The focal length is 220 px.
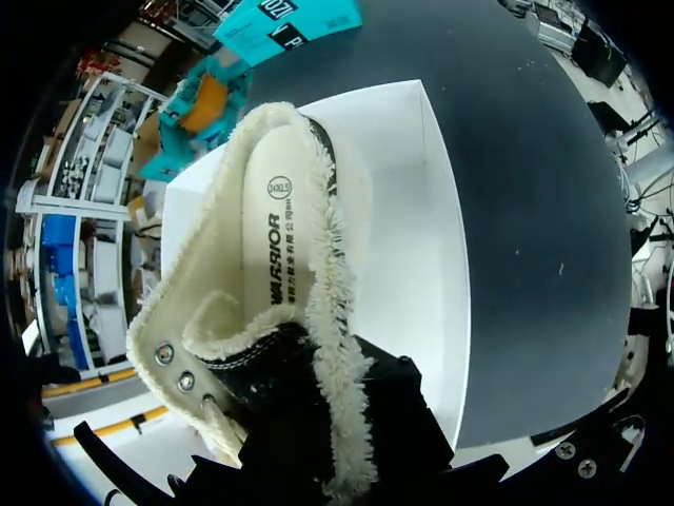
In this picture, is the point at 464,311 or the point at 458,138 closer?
the point at 464,311

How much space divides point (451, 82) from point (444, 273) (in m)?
0.281

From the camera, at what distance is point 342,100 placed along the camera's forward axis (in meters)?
0.125

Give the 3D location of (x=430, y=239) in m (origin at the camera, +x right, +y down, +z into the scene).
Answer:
(0.098, -0.021, 0.237)

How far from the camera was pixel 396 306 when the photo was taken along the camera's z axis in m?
0.249

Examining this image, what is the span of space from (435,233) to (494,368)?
0.607 feet

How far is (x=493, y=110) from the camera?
0.667 feet

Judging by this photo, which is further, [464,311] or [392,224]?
[392,224]

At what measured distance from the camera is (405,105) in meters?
0.130

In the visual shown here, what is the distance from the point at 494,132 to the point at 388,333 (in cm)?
29.6

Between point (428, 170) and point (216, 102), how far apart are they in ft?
5.352

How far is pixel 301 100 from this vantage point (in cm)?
30.6

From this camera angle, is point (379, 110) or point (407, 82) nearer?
point (407, 82)

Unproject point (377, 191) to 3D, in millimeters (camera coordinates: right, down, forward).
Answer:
(42, -81, 258)

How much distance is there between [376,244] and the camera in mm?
258

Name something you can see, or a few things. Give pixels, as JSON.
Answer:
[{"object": "white insole", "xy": [275, 228]}]

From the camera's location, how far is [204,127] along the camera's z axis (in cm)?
118.7

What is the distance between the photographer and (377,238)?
0.845 ft
